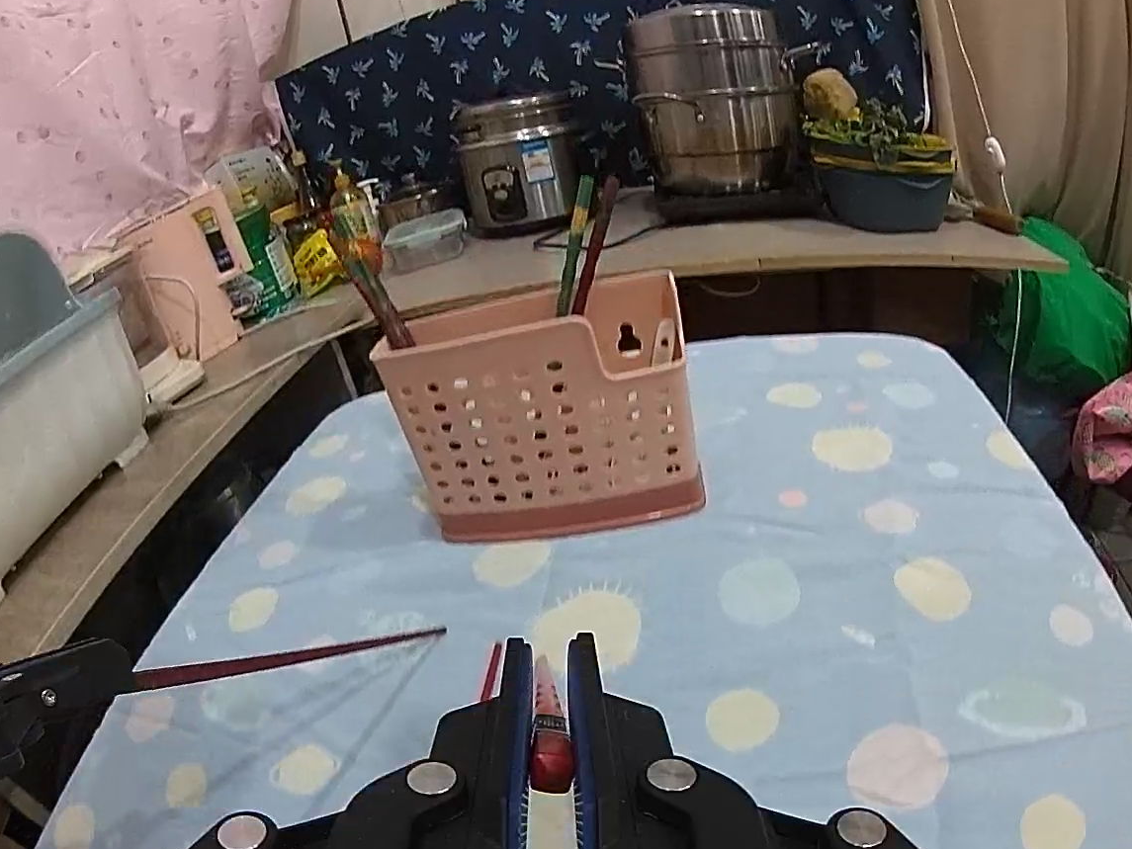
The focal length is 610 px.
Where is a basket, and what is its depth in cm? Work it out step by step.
Pixel: (549, 427)
Opposite edges: (407, 439), (687, 389)
Apparent span = √((687 - 407)² + (439 - 389)²) = 284 px
Actual span ≈ 17.8 cm
Depth = focal length · actual span / apparent span = 610 · 17.8 / 284 = 38.2 cm
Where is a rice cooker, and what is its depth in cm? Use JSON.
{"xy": [519, 160], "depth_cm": 93.4}
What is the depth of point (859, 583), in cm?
31.0
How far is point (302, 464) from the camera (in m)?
0.590
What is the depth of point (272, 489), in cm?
56.5
